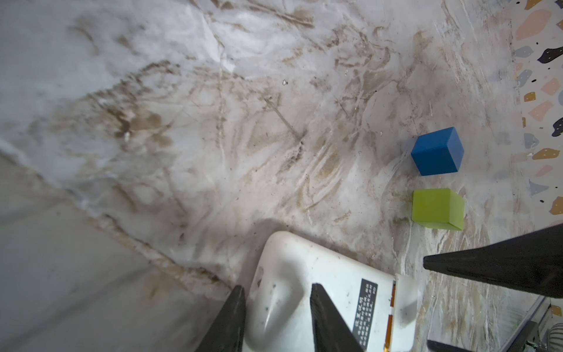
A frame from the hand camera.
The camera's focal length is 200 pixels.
Would the gripper still be short of the green cube at (x=438, y=206) after advancing 18 cm in the direction it points? (Y/N)

N.

Under 33 cm from my fingertips to the solid blue cube at (x=437, y=153)? (Y/N)

Y.

Left/right offset of the green cube at (x=438, y=206) with respect to the end effector?

Estimate: 14.6 cm to the right.

